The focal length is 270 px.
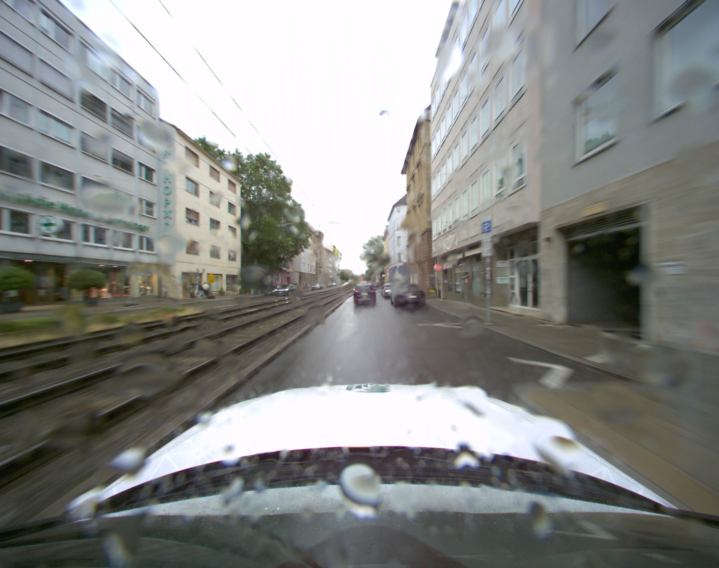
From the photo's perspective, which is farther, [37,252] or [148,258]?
[148,258]

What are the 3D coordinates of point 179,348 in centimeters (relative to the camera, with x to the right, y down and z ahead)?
(-430, 151, 624)

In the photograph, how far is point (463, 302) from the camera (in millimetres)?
16287

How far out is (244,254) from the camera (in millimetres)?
44309

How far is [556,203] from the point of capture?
8.62 metres

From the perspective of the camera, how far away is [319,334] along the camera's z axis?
8.15m

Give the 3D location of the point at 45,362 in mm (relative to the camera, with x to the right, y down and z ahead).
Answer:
(-5928, 1460, 4999)

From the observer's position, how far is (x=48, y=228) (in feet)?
54.2

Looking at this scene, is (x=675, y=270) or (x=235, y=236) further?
(x=235, y=236)

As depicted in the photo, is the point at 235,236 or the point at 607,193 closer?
the point at 607,193

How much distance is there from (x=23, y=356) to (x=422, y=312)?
12695 millimetres

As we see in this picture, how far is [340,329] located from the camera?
8.90 m

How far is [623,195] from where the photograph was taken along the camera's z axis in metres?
6.34

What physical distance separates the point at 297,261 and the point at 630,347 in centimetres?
6843

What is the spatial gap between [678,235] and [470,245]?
1062 centimetres

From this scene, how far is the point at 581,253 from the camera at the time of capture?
909 cm

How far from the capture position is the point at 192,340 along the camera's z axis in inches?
295

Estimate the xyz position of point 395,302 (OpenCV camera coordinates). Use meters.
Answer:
(1.98, 1.24, 16.90)

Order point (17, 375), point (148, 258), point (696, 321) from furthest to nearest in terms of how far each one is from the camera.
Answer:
1. point (148, 258)
2. point (696, 321)
3. point (17, 375)

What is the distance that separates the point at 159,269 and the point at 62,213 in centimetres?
870

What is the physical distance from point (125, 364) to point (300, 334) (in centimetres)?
379

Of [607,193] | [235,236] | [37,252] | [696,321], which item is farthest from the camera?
[235,236]

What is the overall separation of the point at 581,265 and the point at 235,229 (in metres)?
39.9
